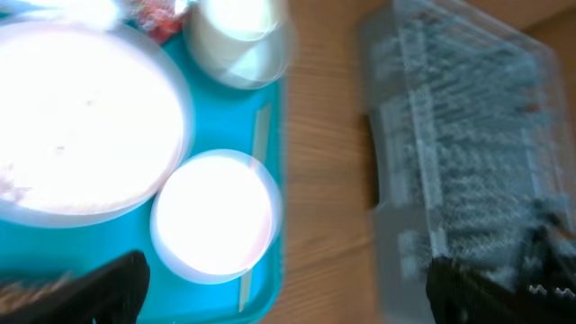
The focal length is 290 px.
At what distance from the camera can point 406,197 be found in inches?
15.75

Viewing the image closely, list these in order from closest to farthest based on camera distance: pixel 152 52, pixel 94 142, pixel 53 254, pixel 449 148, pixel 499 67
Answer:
pixel 53 254, pixel 94 142, pixel 152 52, pixel 449 148, pixel 499 67

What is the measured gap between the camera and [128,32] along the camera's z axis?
30.5cm

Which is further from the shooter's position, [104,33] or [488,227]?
[488,227]

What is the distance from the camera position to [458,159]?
0.532m

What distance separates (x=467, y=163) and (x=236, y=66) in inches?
18.32

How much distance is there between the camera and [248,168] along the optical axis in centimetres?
30.8

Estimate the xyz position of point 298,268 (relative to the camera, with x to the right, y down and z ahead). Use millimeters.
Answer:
(12, 133, 369)

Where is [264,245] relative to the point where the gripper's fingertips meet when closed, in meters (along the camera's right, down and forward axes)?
(-0.026, 0.055, 0.222)

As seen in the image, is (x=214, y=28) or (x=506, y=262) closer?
(x=214, y=28)

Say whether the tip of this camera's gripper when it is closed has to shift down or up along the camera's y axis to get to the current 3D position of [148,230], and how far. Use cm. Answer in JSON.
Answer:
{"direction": "down", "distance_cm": 3.4}

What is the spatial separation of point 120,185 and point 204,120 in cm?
11.4

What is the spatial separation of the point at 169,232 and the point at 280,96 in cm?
22.5

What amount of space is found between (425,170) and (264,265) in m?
0.241

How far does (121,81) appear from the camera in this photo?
28.3 cm

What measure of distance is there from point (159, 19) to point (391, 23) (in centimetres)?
31.0

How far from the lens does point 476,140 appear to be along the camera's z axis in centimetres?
57.5

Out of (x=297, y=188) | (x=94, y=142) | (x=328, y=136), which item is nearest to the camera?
(x=94, y=142)

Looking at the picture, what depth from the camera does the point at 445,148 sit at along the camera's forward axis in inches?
20.54

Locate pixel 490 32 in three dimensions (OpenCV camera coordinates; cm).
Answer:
(39.5, -25.6, 56.7)

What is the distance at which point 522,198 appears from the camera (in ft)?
2.048

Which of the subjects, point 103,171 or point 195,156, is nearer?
point 103,171

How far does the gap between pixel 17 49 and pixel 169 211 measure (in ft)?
0.610

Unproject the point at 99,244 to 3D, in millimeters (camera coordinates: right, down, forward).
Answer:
(-175, 75, 267)

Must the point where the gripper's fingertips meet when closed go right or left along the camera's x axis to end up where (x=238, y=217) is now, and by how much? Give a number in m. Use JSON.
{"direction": "left", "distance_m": 0.056}

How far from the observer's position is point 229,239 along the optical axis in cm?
32.2

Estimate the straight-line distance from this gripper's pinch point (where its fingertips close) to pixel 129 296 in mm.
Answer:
47
